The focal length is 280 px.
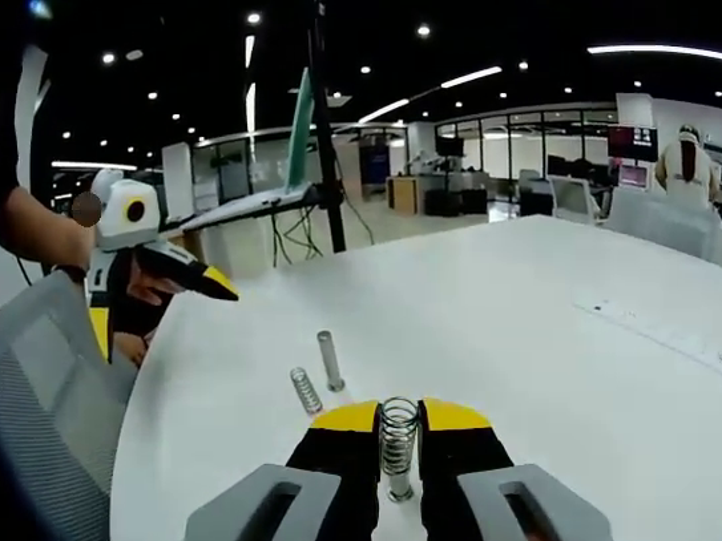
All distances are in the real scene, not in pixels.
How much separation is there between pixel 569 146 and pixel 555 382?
6.174m

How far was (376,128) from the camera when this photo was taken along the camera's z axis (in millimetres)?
5373

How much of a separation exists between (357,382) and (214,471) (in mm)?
153

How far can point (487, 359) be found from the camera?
0.813 ft

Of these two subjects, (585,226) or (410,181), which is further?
(410,181)

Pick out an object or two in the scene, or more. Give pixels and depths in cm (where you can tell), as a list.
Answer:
- held spring (400, 444)
- loose spring (306, 391): 22.9 cm
- power strip (658, 335)
- bare pin (331, 360): 22.7 cm

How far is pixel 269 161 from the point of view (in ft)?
17.587

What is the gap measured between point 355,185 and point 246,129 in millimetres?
2695

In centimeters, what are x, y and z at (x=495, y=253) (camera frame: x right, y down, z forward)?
(28.3, -3.9, 55.0)

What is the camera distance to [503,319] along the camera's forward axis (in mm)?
310

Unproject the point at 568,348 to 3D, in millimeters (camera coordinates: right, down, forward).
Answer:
(219, 83, 233)

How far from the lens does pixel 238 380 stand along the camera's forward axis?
0.848 ft

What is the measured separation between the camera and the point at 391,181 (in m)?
5.383

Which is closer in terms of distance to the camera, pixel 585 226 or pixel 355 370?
pixel 355 370

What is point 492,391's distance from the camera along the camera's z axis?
0.207 metres

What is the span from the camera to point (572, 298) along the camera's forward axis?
326 mm

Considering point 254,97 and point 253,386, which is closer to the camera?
point 253,386

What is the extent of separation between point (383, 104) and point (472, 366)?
616.4 centimetres
